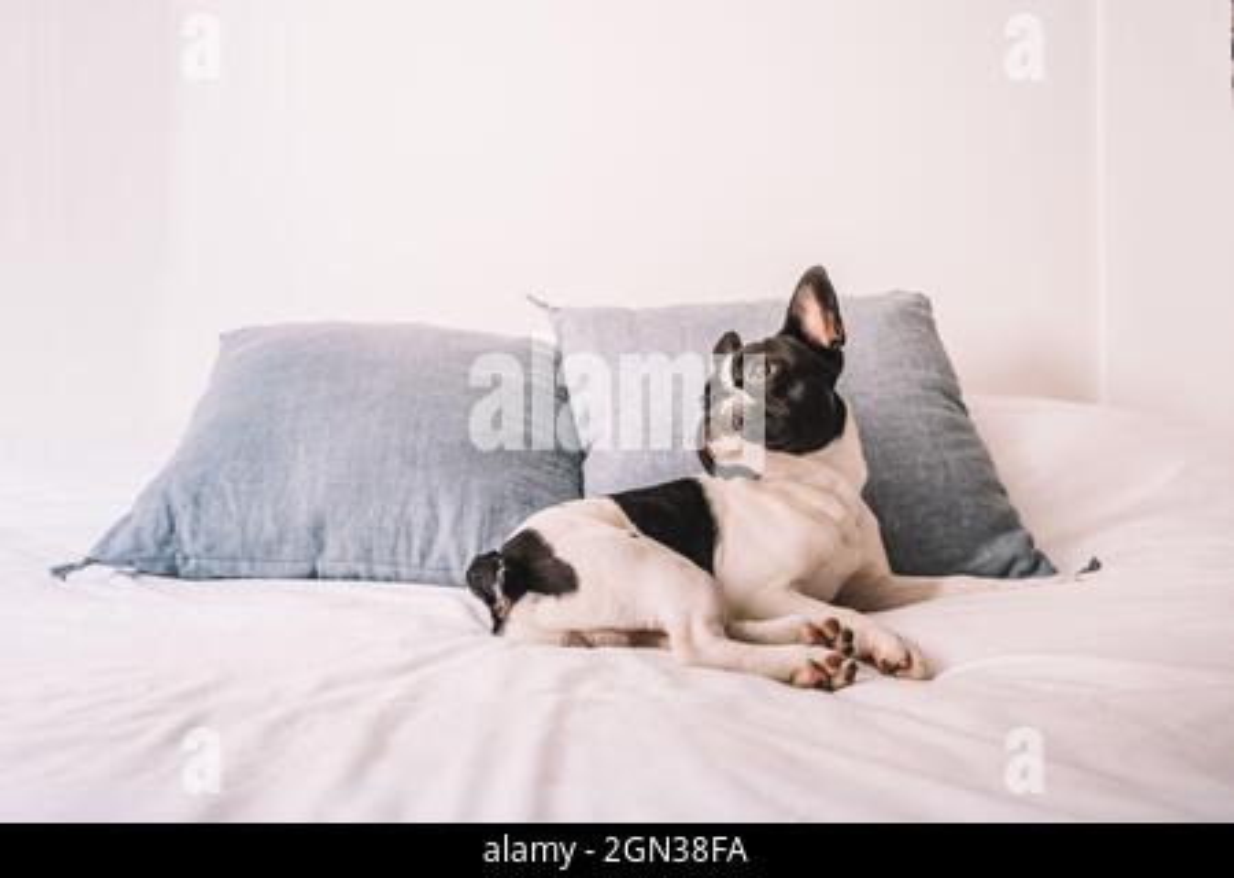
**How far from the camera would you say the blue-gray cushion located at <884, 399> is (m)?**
1.36 meters

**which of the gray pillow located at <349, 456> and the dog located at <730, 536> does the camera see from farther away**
The gray pillow

